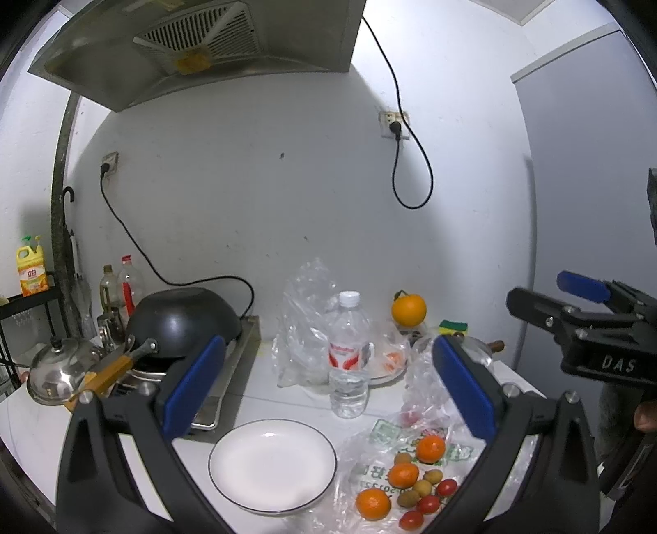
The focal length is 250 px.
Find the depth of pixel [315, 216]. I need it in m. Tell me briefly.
0.686 meters or so.

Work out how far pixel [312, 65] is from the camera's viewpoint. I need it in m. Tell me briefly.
0.599 meters.

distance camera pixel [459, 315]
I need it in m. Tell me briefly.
Looks like 0.746 meters.

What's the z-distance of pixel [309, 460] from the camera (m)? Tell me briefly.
Approximately 0.284 meters.

